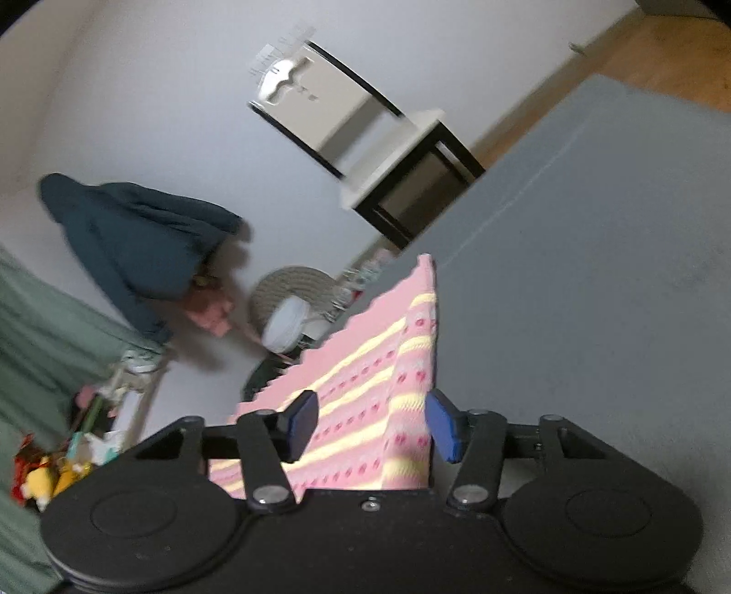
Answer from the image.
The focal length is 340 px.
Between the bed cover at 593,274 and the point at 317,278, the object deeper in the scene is the point at 317,278.
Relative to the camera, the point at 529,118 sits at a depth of 45.9 inches.
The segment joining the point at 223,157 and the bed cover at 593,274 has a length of 55.6 inches.
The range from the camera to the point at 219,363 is 58.5 inches.
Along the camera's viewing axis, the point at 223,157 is 47.0 inches out.
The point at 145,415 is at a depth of 40.1 inches.
